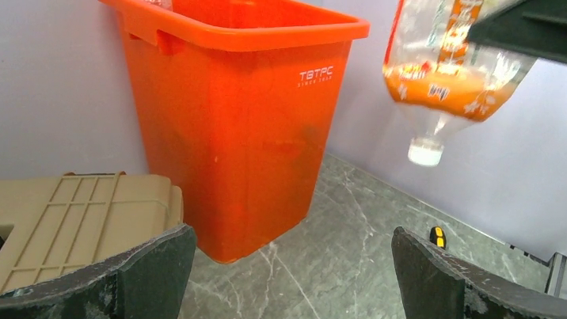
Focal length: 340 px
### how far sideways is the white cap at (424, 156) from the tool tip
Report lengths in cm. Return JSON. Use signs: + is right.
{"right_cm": 11.3}

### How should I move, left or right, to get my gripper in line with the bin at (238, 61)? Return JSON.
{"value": "left"}

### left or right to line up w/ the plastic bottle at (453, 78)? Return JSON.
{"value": "right"}

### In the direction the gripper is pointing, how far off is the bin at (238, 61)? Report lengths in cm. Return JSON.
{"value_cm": 26.4}

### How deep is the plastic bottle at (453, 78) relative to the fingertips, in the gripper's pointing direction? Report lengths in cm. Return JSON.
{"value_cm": 15.7}

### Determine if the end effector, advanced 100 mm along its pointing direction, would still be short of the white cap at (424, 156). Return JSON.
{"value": true}

